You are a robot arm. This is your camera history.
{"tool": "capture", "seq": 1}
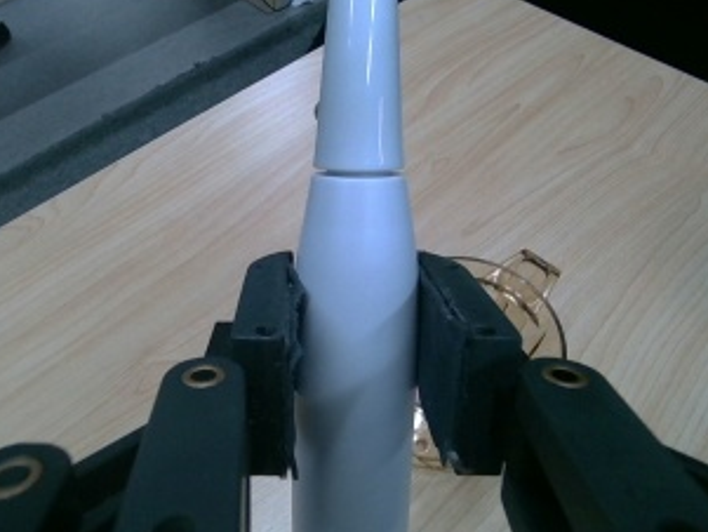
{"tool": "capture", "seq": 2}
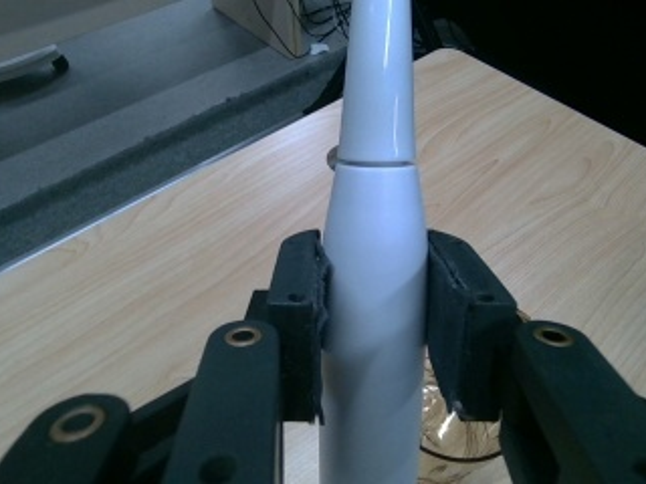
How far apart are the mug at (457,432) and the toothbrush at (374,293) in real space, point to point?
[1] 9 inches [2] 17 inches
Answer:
1
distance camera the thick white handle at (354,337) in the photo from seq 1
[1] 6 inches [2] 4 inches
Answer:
2
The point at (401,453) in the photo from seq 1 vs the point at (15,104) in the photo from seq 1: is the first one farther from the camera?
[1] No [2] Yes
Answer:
1
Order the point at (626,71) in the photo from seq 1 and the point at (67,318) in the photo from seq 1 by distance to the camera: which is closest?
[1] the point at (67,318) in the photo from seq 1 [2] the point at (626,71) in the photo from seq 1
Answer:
1
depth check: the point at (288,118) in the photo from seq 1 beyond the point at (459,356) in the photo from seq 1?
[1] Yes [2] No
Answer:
1
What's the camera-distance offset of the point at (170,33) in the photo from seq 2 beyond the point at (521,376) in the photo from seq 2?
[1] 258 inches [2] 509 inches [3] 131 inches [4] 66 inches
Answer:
4
